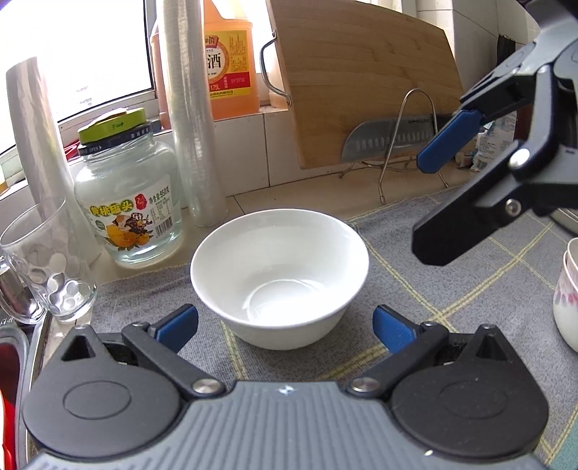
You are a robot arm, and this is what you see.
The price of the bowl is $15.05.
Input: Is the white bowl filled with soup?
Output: No, the white bowl looks empty.
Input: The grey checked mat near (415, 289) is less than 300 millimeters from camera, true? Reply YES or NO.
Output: YES
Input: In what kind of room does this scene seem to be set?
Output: A kitchen
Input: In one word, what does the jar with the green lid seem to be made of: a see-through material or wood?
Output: See-through
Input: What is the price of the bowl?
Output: $15.05
